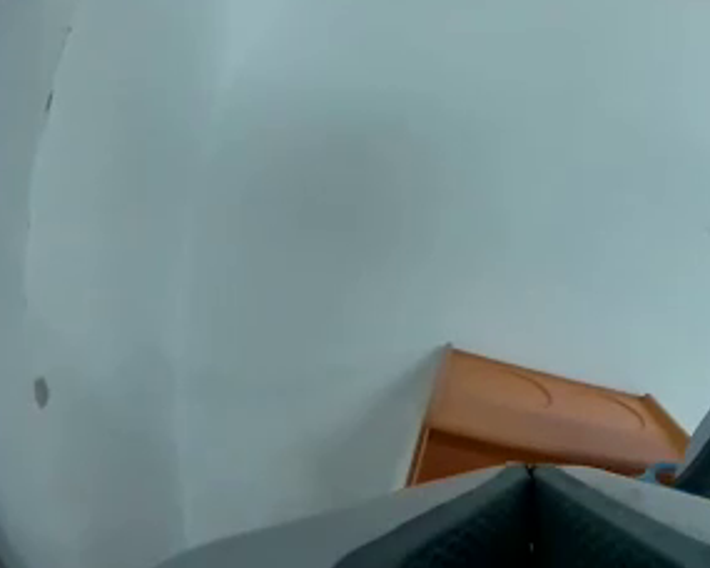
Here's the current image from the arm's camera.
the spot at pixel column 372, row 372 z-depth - 17.7 inches
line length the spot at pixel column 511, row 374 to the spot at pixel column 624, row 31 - 17.4 inches
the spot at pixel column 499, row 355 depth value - 15.8 inches
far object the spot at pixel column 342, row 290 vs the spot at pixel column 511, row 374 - the spot at pixel column 342, row 290
